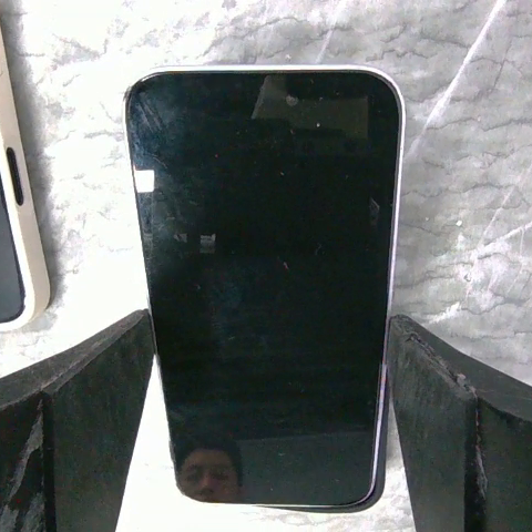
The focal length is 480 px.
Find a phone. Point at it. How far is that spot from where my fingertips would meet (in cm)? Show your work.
Where the fingertips would meet: at (272, 324), depth: about 14.9 cm
Phone: at (267, 143), depth: about 13.2 cm
Forward = object depth - fingertip depth = 13.2 - 14.9 = -1.7 cm
Right of the fingertips: about -0.1 cm
Down from the fingertips: about -5.2 cm
Distance = sqrt(forward^2 + right^2 + down^2) = sqrt((-1.7)^2 + (-0.1)^2 + (-5.2)^2) = 5.5 cm
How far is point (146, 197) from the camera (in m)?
0.139
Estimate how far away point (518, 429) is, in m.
0.064
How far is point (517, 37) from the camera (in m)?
0.141
